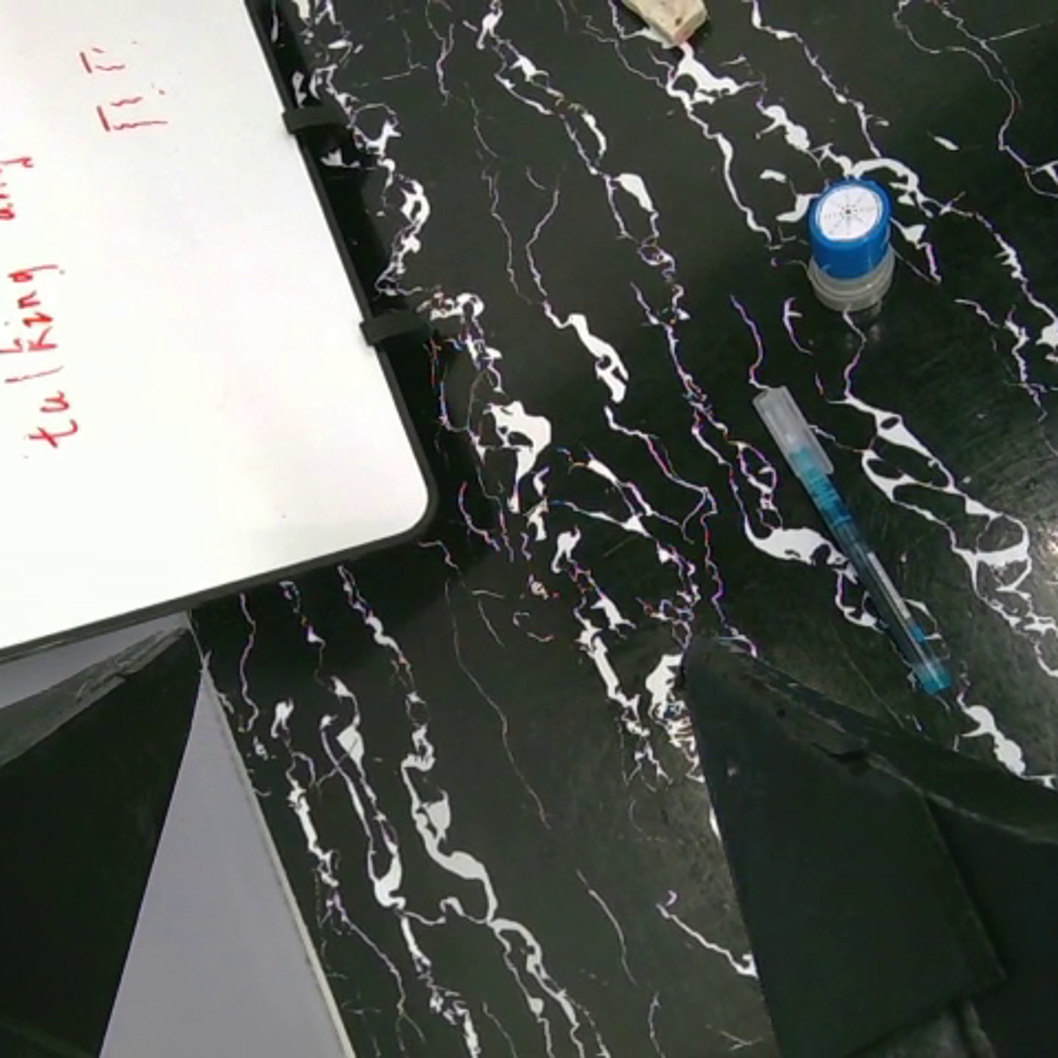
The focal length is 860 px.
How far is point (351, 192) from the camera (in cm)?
50.1
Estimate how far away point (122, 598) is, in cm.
38.2
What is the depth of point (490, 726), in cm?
42.9
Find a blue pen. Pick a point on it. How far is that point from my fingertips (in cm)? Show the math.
Where the fingertips would meet: at (439, 648), depth: about 14.9 cm
Blue pen: at (845, 541), depth: about 35.9 cm
Forward = object depth - fingertip depth = 35.9 - 14.9 = 21.0 cm
Right of the fingertips: about 16.7 cm
Down from the fingertips: about -1.8 cm
Total distance = sqrt(forward^2 + right^2 + down^2) = sqrt(21.0^2 + 16.7^2 + (-1.8)^2) = 26.9 cm
